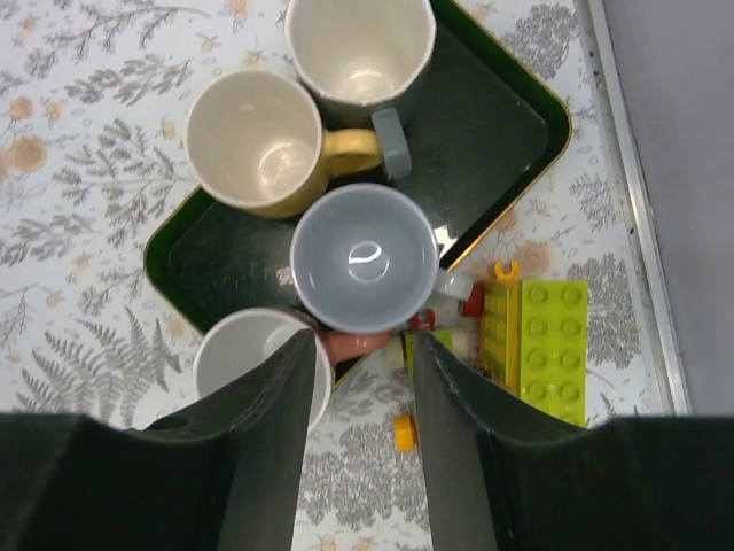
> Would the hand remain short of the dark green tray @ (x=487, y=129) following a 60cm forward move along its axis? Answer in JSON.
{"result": false}
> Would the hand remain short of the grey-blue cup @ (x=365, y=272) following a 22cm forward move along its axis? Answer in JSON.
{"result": false}
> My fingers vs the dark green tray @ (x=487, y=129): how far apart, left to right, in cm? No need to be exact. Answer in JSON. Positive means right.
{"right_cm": 9}
